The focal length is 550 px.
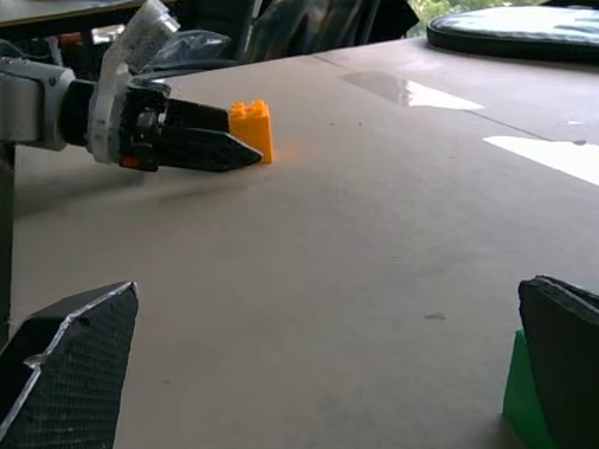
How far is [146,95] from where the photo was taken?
388 mm

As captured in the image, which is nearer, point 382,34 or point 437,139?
point 437,139

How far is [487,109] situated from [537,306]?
44.5 cm

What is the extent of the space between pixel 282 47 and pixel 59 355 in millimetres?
971

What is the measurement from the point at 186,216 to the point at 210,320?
0.118m

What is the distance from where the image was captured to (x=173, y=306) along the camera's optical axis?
0.271 meters

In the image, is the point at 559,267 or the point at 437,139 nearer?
the point at 559,267

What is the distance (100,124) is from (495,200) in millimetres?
266

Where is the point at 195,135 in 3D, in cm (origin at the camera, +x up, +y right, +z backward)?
(6.4, -7.5, -39.5)

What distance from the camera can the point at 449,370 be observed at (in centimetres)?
22.2

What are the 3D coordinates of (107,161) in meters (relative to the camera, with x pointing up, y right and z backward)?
(0.045, -0.138, -0.391)

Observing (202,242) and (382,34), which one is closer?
(202,242)

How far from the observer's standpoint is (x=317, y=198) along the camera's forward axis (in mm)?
370

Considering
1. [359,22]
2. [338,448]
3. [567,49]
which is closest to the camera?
[338,448]

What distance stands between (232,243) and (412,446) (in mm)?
168

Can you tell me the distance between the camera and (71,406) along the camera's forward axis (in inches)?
2.78

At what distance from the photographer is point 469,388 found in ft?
0.697

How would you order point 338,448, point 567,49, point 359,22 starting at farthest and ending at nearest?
point 359,22 > point 567,49 > point 338,448

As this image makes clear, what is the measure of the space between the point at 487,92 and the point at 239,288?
0.385 meters

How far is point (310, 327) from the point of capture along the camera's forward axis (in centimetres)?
25.1

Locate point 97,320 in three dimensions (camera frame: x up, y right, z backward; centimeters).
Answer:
(-1.5, -3.1, -8.3)

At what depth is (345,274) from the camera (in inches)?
11.28

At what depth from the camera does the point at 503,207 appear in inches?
13.29
